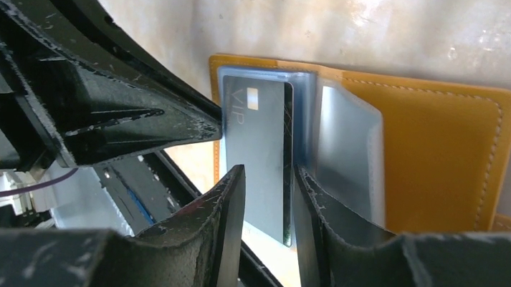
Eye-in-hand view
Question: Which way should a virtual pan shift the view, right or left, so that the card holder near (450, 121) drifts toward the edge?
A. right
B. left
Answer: B

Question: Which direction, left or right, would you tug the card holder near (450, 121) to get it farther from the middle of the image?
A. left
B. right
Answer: B

